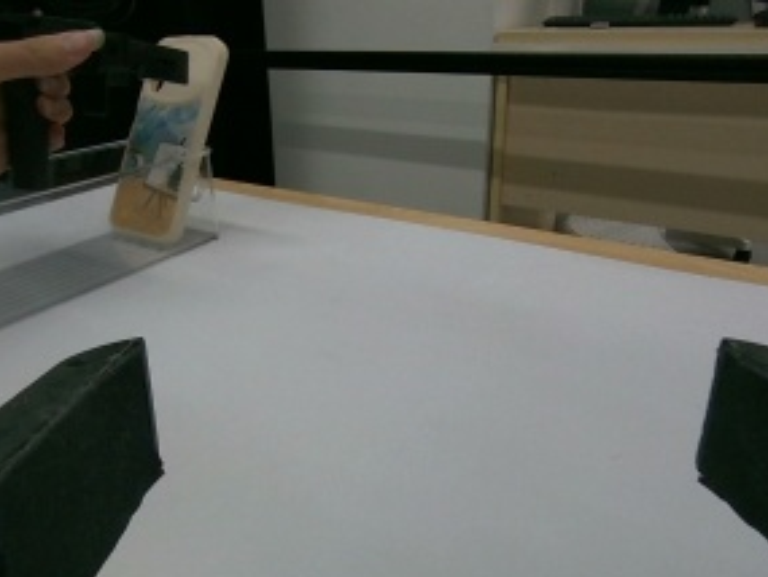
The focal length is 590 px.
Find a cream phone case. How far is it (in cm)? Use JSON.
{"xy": [179, 106], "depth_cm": 46.2}
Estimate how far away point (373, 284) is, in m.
0.403
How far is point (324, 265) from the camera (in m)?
0.435
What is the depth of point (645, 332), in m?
0.330
